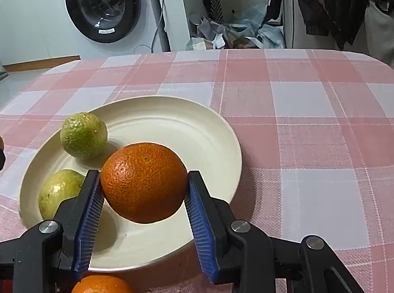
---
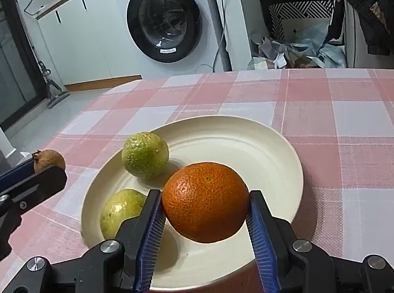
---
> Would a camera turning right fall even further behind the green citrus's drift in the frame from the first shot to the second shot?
no
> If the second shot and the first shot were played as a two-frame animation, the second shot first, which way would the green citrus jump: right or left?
left
